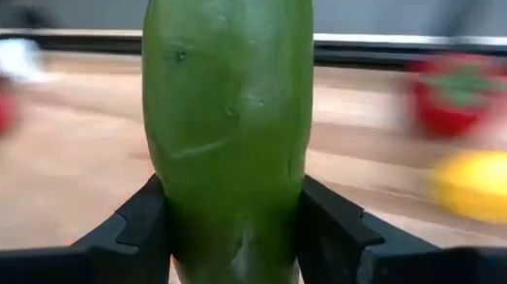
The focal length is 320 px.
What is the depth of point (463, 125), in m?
0.24
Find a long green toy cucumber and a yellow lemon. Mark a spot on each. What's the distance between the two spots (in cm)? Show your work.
Long green toy cucumber: at (226, 46), depth: about 7.2 cm
Yellow lemon: at (474, 175), depth: about 23.2 cm
Offset across the image: about 20.1 cm
Depth offset = 23.2 - 7.2 = 16.0 cm
Distance = sqrt(offset across the image^2 + depth offset^2) = sqrt(20.1^2 + 16.0^2) = 25.7 cm
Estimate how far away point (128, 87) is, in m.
0.43
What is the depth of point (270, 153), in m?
0.08
